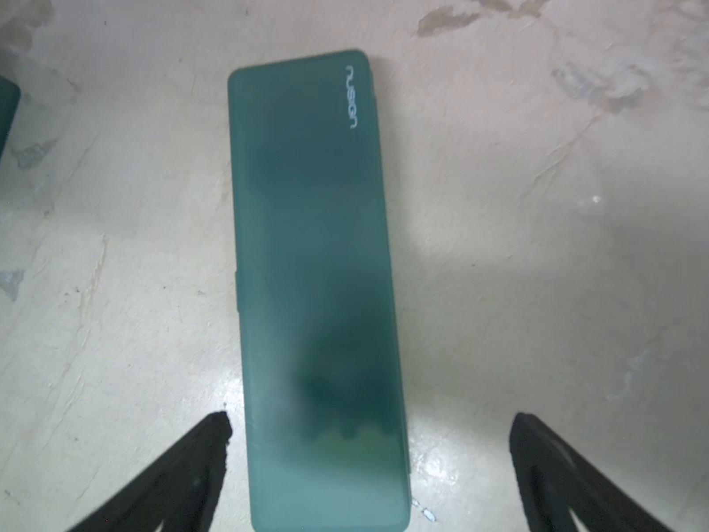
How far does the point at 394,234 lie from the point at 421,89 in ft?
0.25

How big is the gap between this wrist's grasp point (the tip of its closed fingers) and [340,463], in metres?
0.05

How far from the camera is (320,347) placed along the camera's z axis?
0.14 meters

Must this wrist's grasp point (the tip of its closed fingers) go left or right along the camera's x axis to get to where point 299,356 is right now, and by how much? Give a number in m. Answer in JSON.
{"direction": "left", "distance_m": 0.030}

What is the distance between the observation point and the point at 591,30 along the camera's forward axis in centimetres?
14.9

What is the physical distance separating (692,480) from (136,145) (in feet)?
1.07

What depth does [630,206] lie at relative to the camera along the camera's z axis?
0.14m

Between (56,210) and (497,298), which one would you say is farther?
(56,210)

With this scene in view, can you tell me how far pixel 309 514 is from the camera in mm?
131

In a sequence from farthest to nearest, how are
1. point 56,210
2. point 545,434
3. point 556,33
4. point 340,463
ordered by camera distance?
point 56,210 → point 556,33 → point 340,463 → point 545,434

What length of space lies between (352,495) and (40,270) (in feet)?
0.68

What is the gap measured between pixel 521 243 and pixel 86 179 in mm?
246

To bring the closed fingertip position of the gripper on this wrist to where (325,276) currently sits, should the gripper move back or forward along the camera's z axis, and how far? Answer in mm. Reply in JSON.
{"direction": "forward", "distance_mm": 43}

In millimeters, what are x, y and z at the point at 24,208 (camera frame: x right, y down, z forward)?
(-194, -32, 187)

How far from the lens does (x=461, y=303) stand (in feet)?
0.49

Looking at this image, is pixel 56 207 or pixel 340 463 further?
pixel 56 207

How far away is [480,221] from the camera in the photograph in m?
0.15

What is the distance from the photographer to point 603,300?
13.9cm

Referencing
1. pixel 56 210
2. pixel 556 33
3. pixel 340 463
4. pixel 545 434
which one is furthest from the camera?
pixel 56 210

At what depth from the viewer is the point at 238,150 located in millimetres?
146

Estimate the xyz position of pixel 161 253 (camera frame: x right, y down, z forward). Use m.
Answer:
(-0.107, -0.007, 0.173)

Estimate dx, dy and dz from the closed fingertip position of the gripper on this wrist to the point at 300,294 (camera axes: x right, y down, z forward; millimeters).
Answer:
(-30, -38, 44)

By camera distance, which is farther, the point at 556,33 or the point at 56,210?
the point at 56,210

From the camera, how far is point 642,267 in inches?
5.43

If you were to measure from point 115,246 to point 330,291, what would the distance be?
132 mm

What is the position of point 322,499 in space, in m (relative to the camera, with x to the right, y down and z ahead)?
(-0.013, 0.095, 0.131)

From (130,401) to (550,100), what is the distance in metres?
0.27
